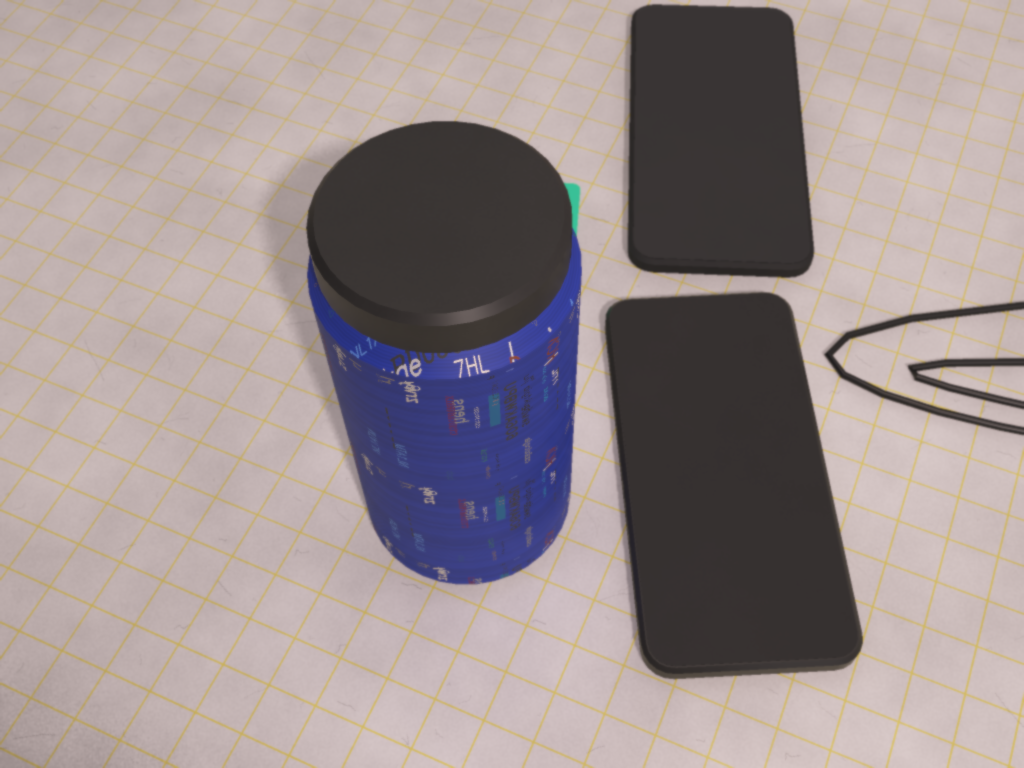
lens-to-spot at pixel (891,288) distance ... 454 mm
the spot at pixel (156,7) depth value ... 548 mm
range the jar at (452,341) to the phone at (726,490) ... 160 mm
camera-to-spot at pixel (342,248) distance ... 277 mm
depth at the phone at (726,490) ... 400 mm
greater camera distance (the spot at pixel (383,123), the jar at (452,341)) ... The spot at pixel (383,123)
depth to the spot at pixel (890,306) ... 449 mm
camera depth of the spot at pixel (661,357) ... 429 mm
